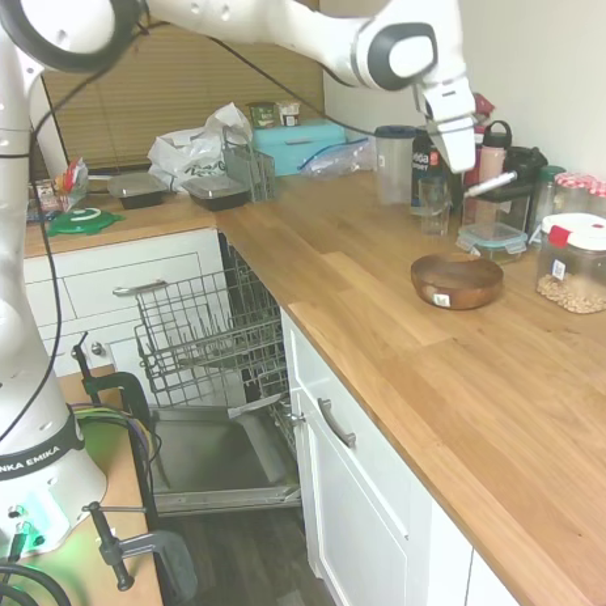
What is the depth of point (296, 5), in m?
0.700
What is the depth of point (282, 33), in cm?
70.0
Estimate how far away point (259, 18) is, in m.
0.592
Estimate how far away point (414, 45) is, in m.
0.684
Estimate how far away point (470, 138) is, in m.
0.749
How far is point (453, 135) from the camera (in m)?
0.745
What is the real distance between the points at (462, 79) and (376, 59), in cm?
14.8
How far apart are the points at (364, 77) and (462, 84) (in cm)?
14.5
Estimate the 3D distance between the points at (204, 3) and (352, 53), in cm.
21.6
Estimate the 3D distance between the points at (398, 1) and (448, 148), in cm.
20.2
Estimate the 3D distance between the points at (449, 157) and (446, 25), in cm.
17.7
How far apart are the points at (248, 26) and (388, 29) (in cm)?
18.4
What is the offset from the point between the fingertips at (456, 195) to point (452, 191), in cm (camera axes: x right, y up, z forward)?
-0.9, 0.3, -1.6
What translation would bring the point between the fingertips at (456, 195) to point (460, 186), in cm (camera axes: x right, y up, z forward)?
0.4, 1.1, -2.1
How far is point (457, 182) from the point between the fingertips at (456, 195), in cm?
3.2
